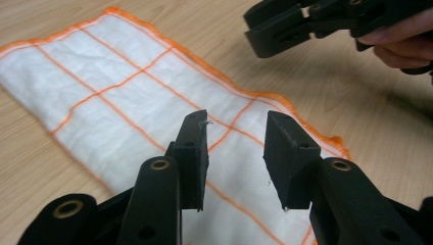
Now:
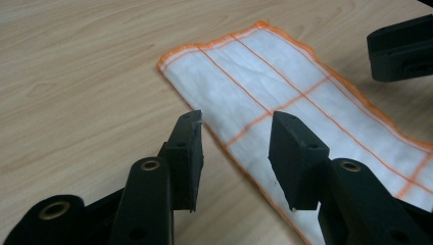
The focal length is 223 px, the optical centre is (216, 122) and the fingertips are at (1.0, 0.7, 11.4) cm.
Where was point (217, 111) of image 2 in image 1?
[40, 102]
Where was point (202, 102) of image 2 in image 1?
[29, 96]
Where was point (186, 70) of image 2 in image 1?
[11, 68]
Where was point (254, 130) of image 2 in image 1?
[77, 112]
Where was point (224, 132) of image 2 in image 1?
[49, 121]
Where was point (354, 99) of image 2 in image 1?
[195, 65]
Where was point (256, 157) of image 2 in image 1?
[77, 138]
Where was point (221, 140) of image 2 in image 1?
[48, 129]
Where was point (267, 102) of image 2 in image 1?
[96, 83]
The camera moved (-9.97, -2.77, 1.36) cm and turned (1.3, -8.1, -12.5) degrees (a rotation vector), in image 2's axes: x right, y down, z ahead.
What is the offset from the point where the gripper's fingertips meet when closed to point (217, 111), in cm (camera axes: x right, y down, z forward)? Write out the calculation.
Same point in image 1: (40, 102)
Lens distortion: small
With the camera's turn undone = (40, 102) rotated by (-1.3, 8.1, 12.5) degrees = (93, 78)
Disparity in x = 93 - 217 = -124 px
Pixels from centre = 93 - 216 = -123 px
Depth = (focal length · move right - pixels from centre · move ahead) / disparity = (223 · (-9.97) - (-123) · 1.36) / (-124) = (-2223.31 - (-167.28)) / (-124) = -2056.03 / (-124) = 16.6 cm
Right of the camera = (x - centre x) · depth / focal length = (217 - 216) · 16.6 / 223 = 0.1 cm
Down from the camera = (y - centre y) · depth / focal length = (111 - 122) · 16.6 / 223 = -0.8 cm
From the fingertips = (right, down, depth) - fingertips = (0.1, -0.8, 16.6) - (1.0, 0.7, 11.4) = (-0.9, -1.5, 5.2) cm
Between the fingers? no
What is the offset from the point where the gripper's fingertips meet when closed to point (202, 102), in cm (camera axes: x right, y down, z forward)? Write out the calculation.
Same point in image 1: (29, 96)
Lens distortion: small
With the camera's turn undone = (29, 96) rotated by (-1.3, 8.1, 12.5) degrees = (86, 71)
Disparity in x = 86 - 202 = -116 px
Pixels from centre = 86 - 216 = -130 px
Depth = (focal length · move right - pixels from centre · move ahead) / disparity = (223 · (-9.97) - (-130) · 1.36) / (-116) = (-2223.31 - (-176.8)) / (-116) = -2046.51 / (-116) = 17.6 cm
Right of the camera = (x - centre x) · depth / focal length = (202 - 216) · 17.6 / 223 = -1.1 cm
Down from the camera = (y - centre y) · depth / focal length = (102 - 122) · 17.6 / 223 = -1.6 cm
From the fingertips = (right, down, depth) - fingertips = (-1.1, -1.6, 17.6) - (1.0, 0.7, 11.4) = (-2.1, -2.3, 6.2) cm
Between the fingers? no
